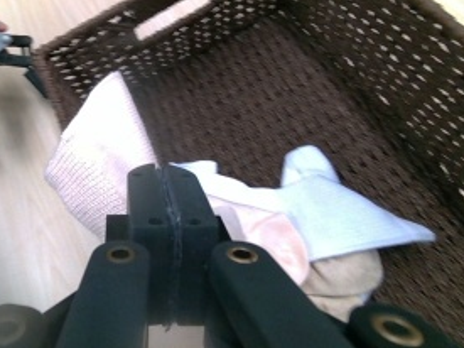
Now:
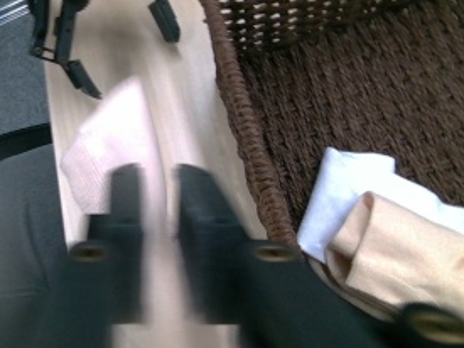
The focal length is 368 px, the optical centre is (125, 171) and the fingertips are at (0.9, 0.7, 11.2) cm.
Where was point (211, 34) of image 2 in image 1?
[52, 99]
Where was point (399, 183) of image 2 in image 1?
[218, 179]
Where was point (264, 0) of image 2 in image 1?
[96, 65]
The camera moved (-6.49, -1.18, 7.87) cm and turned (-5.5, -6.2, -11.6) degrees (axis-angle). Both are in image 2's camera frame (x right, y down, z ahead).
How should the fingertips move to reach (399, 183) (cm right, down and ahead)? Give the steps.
In image 1: (218, 179)
Lens distortion: small
With the camera's turn undone = (218, 179) rotated by (5.5, 6.2, 11.6) degrees = (261, 167)
Disparity in x = 261 - 399 = -138 px
Pixels from centre = 261 - 125 = 136 px
Depth = (focal length * move right - pixels from centre * move ahead) / disparity = (368 * (-6.49) - 136 * 7.87) / (-138) = (-2388.32 - 1070.32) / (-138) = -3458.64 / (-138) = 25.1 cm
Right of the camera = (x - centre x) * depth / focal length = (399 - 125) * 25.1 / 368 = 18.7 cm
Down from the camera = (y - centre y) * depth / focal length = (183 - 171) * 25.1 / 368 = 0.8 cm
Offset = (right, down, depth) - fingertips = (18.7, 0.8, 25.1) - (0.9, 0.7, 11.2) = (17.8, 0.1, 13.9) cm
Between the fingers? no
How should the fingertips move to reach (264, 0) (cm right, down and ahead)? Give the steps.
In image 1: (96, 65)
Lens distortion: small
With the camera's turn undone = (96, 65) rotated by (5.5, 6.2, 11.6) degrees = (162, 26)
Disparity in x = 162 - 264 = -102 px
Pixels from centre = 162 - 125 = 37 px
Depth = (focal length * move right - pixels from centre * move ahead) / disparity = (368 * (-6.49) - 37 * 7.87) / (-102) = (-2388.32 - 291.19) / (-102) = -2679.51 / (-102) = 26.3 cm
Right of the camera = (x - centre x) * depth / focal length = (264 - 125) * 26.3 / 368 = 9.9 cm
Down from the camera = (y - centre y) * depth / focal length = (0 - 171) * 26.3 / 368 = -12.2 cm
Offset = (right, down, depth) - fingertips = (9.9, -12.2, 26.3) - (0.9, 0.7, 11.2) = (9.0, -12.9, 15.1) cm
Between the fingers? no
